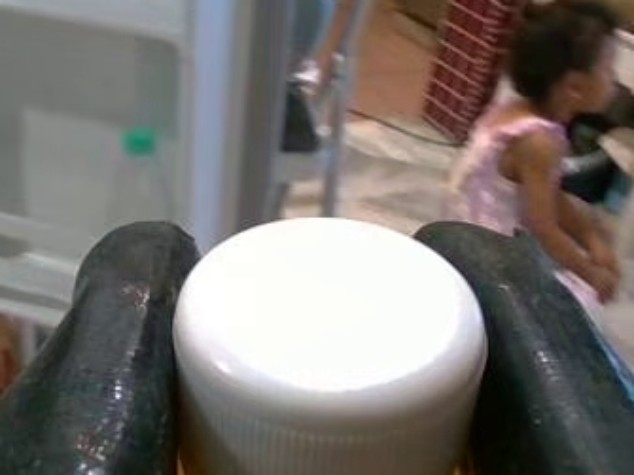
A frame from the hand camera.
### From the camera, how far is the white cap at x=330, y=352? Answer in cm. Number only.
6.7

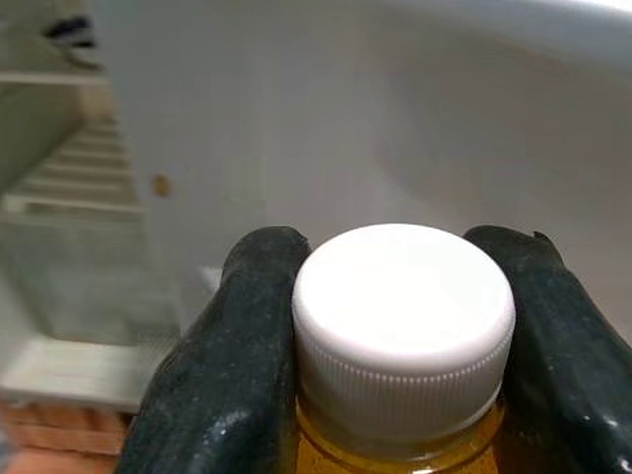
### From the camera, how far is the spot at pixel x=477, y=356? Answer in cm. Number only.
6.2

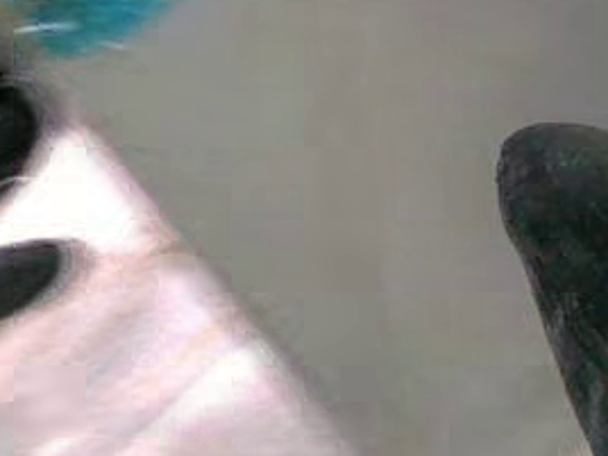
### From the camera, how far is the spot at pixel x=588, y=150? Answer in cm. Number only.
9.2

